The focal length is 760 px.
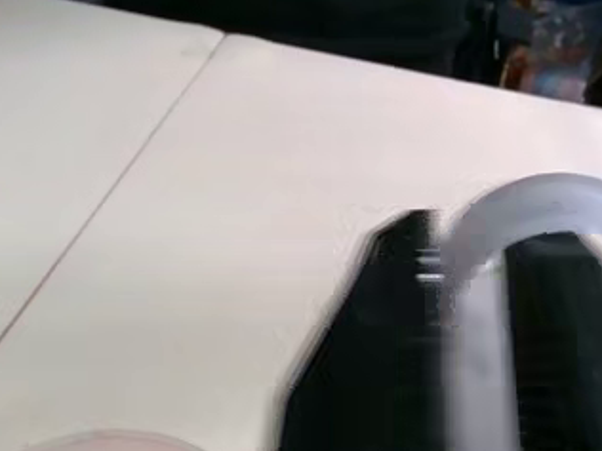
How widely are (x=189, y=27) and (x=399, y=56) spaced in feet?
0.73

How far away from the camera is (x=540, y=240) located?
0.08 metres

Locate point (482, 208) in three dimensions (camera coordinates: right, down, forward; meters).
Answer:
(0.023, -0.002, 0.094)

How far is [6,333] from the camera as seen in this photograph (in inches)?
15.66

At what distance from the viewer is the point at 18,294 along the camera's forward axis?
0.42 m

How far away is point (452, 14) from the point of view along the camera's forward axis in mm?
789

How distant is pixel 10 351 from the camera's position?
389 millimetres

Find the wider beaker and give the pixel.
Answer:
[90, 444]

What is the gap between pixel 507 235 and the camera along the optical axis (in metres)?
0.09

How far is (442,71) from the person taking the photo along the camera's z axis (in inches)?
32.12

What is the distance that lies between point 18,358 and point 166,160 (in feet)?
0.63

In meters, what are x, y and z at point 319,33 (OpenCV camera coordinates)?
(0.019, -0.205, 0.791)

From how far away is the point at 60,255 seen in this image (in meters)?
0.45
